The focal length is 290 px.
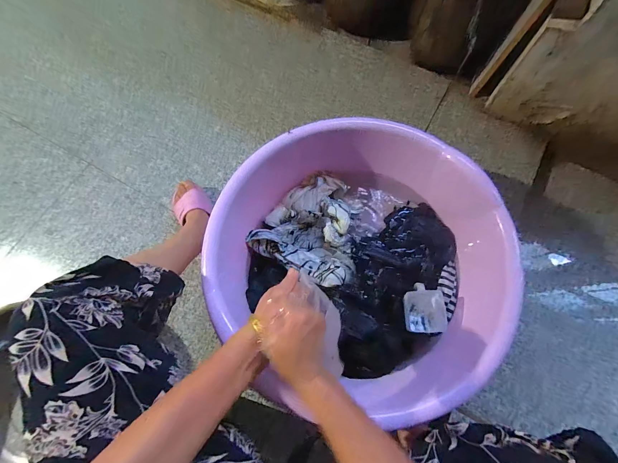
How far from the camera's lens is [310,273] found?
0.64m

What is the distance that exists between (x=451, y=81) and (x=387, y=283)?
0.72 meters

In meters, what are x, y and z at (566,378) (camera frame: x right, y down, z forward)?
(0.640, 0.366, 0.712)

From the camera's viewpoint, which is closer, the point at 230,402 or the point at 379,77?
the point at 230,402

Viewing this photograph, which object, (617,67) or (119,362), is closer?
(119,362)

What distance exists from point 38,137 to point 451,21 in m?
1.24

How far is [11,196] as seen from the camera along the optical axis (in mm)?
788

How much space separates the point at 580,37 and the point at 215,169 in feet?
3.04

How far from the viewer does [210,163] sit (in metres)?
0.84

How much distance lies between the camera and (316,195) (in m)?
0.70

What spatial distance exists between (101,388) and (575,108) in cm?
116.9

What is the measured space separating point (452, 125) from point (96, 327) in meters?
0.98

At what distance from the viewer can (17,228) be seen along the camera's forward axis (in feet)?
2.53

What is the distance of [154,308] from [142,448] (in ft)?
0.88

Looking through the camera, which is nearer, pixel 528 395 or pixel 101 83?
pixel 528 395

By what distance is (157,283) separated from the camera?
49.8 cm

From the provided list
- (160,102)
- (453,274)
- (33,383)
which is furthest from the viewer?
(160,102)

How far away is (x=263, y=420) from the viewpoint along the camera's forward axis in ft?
2.10

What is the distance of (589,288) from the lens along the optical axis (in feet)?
2.56

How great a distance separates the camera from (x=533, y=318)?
750 millimetres

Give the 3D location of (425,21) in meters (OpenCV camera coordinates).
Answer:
(0.327, -0.592, 0.807)

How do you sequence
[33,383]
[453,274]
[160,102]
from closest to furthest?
1. [33,383]
2. [453,274]
3. [160,102]

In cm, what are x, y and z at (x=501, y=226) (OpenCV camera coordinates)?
(36.5, -0.9, 54.4)
